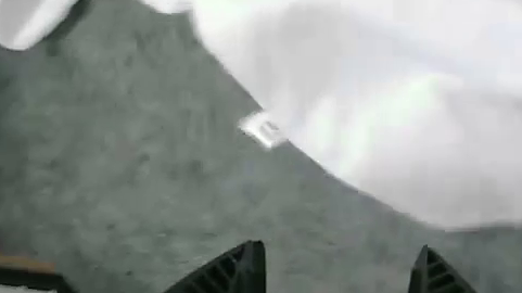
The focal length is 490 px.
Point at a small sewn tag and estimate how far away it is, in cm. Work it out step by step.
Pixel: (256, 126)
Opposite edges: (249, 115), (273, 147)
Apparent size = √((273 - 249)² + (147 - 115)²) = 40 px
Physical size ≈ 1.5 cm
Depth = focal length · physical size / apparent size = 490 · 1.5 / 40 = 18.4 cm
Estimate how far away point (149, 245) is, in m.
0.214
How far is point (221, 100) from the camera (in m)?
0.172
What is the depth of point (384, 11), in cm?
14.8
